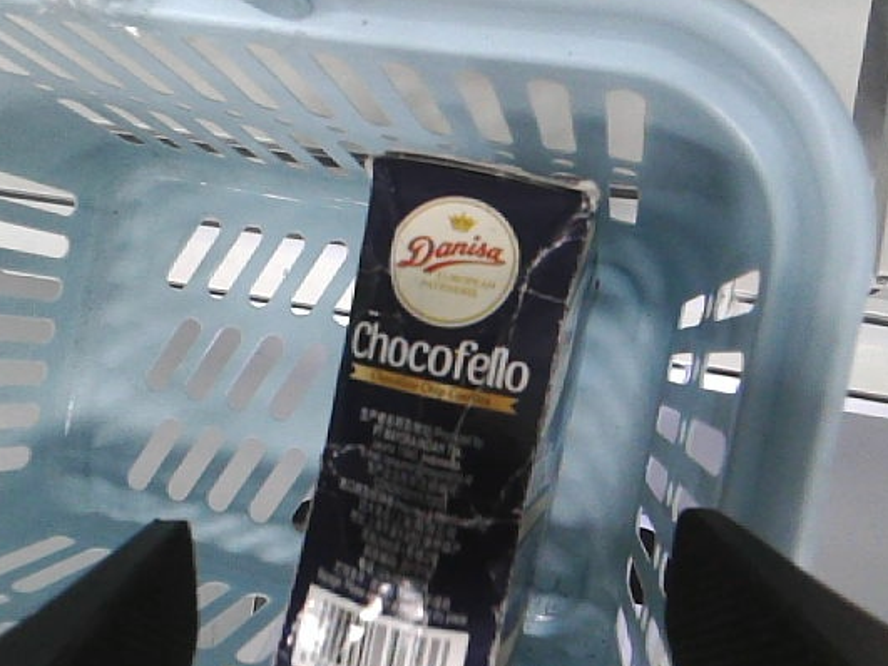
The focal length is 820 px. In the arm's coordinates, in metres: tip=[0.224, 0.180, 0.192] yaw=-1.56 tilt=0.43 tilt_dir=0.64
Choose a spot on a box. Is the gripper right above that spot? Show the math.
Box: pixel (445, 434)
Spot straight below the gripper: (459, 542)
Error right in the picture ≈ -0.003 m
Error up in the picture ≈ 0.019 m
Picture right, in the arm's axes = (cos(yaw), sin(yaw)) = (cos(-1.56), sin(-1.56)) = (0.011, -1.000)
Picture up, in the arm's axes = (-sin(yaw), cos(yaw)) = (1.000, 0.011)
Move = error right × picture right + error up × picture up = -0.003 × (0.011, -1.000) + 0.019 × (1.000, 0.011) = (0.019, 0.003) m
New position = tip + move = (0.224, 0.180) + (0.019, 0.003) = (0.243, 0.183) m
Length of the move = √(0.019² + 0.003²) = 0.019 m
Lined up (within 0.02 m)? 0.019 < 0.02, so yes
